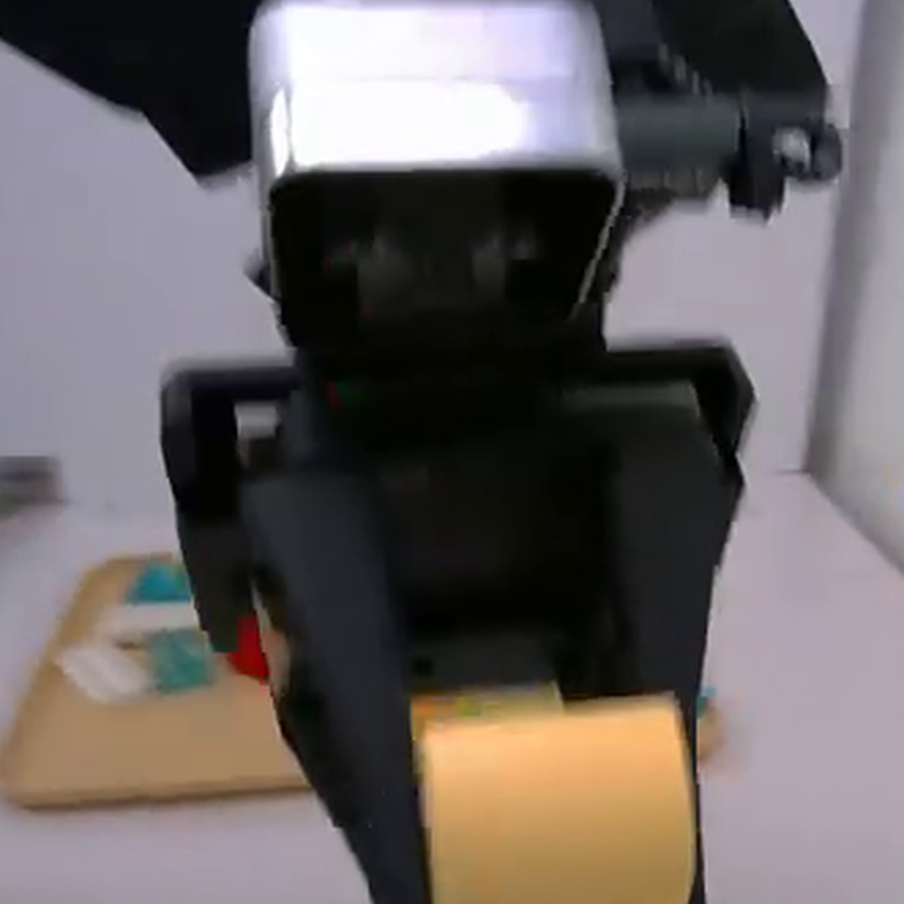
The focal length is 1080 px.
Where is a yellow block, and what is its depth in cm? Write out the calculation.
Pixel: (558, 853)
Opposite edges: (434, 875), (695, 853)
Apparent size = sqrt((695 - 434)^2 + (875 - 853)^2) = 262 px
Actual size: about 3.1 cm
Depth = focal length * actual size / apparent size = 1080 * 3.1 / 262 = 12.8 cm
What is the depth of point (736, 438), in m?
0.19
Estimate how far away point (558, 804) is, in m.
0.12
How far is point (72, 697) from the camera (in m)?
0.60
